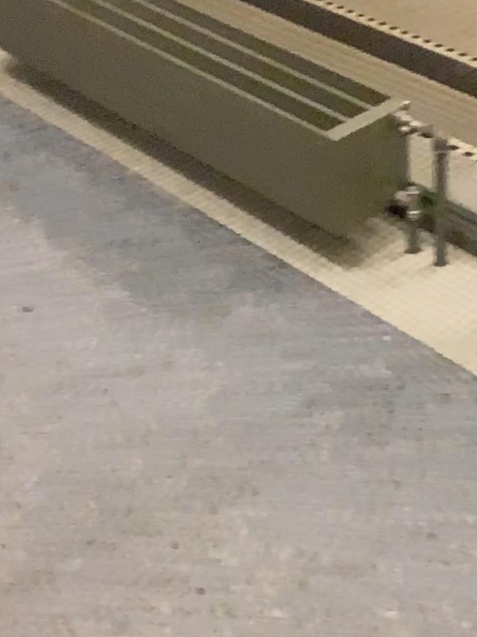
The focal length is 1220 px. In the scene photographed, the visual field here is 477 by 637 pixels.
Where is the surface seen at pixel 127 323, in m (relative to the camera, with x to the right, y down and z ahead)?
(-0.20, 0.01, 2.22)

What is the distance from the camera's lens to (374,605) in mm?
1685

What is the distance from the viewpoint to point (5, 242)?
2.45 meters

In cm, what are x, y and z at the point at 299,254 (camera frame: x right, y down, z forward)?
(12, -12, 234)

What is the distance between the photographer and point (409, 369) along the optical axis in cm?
206

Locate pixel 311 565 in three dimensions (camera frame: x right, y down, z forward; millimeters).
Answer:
(104, 347, 1749)

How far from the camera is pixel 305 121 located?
2204 mm

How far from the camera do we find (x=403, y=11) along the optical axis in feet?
10.6

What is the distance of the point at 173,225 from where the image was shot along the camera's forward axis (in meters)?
2.46

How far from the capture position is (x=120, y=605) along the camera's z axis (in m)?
1.72

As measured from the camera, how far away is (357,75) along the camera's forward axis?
3.00 meters

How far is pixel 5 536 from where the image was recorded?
1837mm
